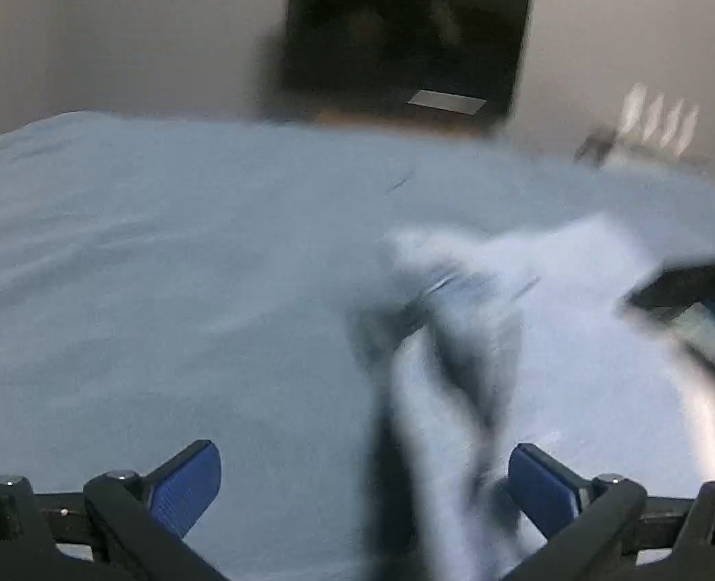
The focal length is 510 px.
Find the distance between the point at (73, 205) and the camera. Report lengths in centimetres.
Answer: It's 47.8 cm away.
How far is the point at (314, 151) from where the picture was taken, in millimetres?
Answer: About 733 mm.
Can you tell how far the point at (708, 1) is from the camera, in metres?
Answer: Looks like 1.301 m.
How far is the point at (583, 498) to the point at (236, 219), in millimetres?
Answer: Just about 452 mm.
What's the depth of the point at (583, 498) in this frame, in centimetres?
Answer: It's roughly 9.3 cm from the lens.
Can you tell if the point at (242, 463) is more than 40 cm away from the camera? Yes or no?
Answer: No.
